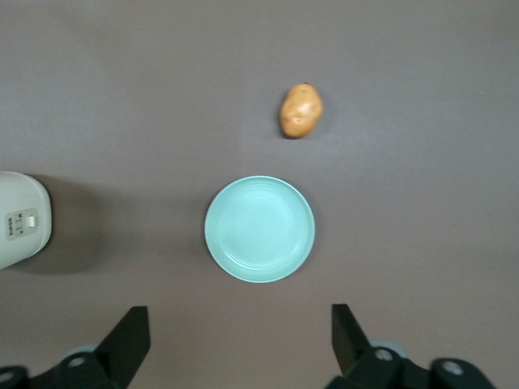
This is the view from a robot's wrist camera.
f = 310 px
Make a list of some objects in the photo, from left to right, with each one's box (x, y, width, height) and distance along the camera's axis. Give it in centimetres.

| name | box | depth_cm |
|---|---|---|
| white plastic appliance | [0, 172, 52, 97] | 50.8 |
| turquoise plate | [204, 176, 111, 107] | 57.9 |
| brown potato | [280, 83, 43, 55] | 51.4 |

